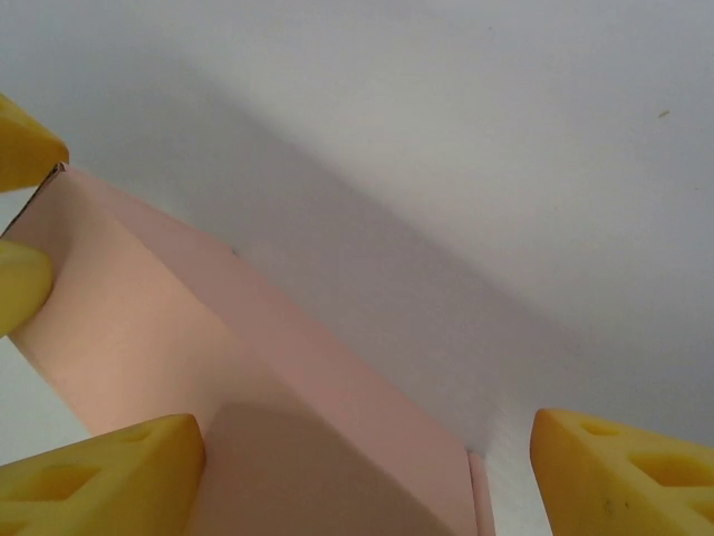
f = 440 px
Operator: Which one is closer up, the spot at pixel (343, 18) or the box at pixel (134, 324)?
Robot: the box at pixel (134, 324)
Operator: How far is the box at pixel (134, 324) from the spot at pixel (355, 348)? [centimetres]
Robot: Close to 10 cm.
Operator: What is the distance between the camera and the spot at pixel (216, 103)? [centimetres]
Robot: It's roughly 24 cm from the lens.
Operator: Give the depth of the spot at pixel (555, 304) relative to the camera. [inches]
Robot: Depth: 7 in.
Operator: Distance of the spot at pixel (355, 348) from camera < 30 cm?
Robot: yes
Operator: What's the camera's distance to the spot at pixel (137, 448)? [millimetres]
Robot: Roughly 75 mm.
